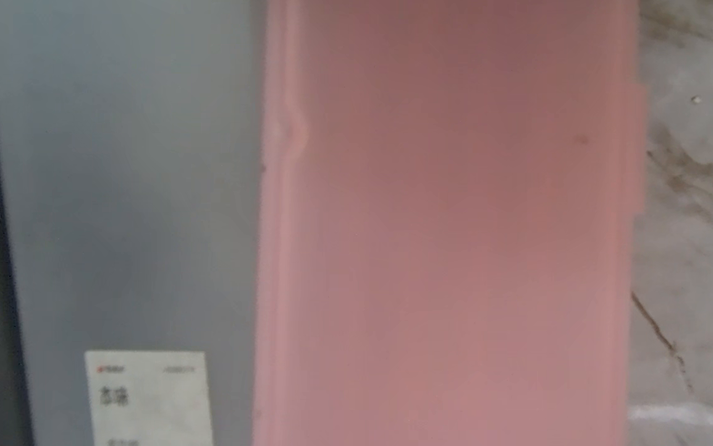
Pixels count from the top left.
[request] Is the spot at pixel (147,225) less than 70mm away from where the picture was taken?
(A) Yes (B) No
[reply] (B) No
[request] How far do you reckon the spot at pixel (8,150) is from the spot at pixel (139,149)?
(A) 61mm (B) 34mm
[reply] (B) 34mm
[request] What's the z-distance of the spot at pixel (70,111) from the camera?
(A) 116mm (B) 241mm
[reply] (A) 116mm
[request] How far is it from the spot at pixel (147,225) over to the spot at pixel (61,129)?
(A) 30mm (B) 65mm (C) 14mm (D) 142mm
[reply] (A) 30mm
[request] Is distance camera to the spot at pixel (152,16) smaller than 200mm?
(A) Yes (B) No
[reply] (A) Yes
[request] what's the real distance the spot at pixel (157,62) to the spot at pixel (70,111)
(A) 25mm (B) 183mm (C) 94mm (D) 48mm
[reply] (A) 25mm
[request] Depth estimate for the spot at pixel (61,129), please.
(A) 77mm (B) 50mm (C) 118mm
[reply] (C) 118mm
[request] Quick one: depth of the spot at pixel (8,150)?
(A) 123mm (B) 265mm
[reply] (A) 123mm
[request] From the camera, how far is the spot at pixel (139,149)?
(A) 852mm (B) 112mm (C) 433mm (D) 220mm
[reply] (B) 112mm
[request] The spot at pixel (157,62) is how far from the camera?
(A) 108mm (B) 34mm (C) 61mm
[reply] (A) 108mm
